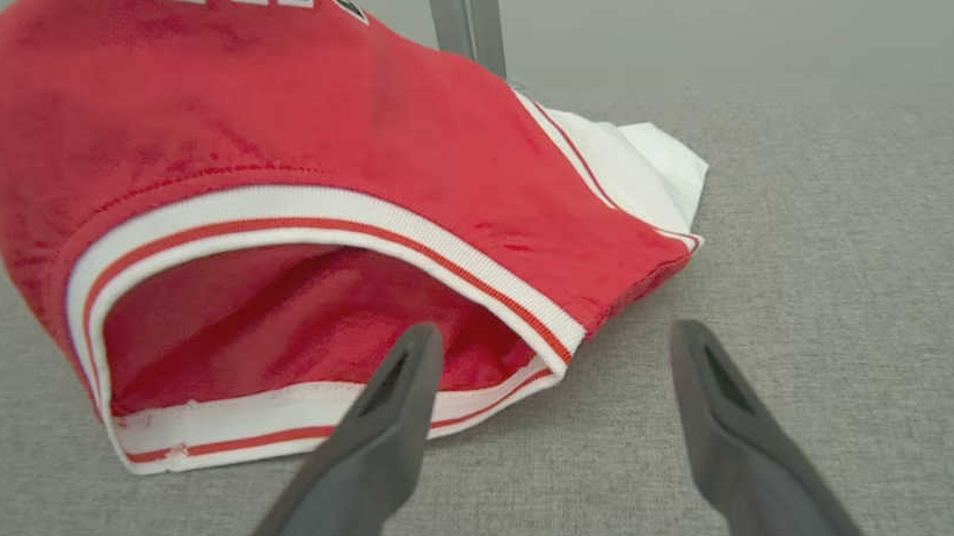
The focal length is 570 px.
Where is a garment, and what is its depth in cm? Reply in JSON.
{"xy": [279, 188], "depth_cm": 16.3}
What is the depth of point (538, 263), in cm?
18.2
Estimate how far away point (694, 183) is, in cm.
27.0
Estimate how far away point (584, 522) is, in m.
0.169
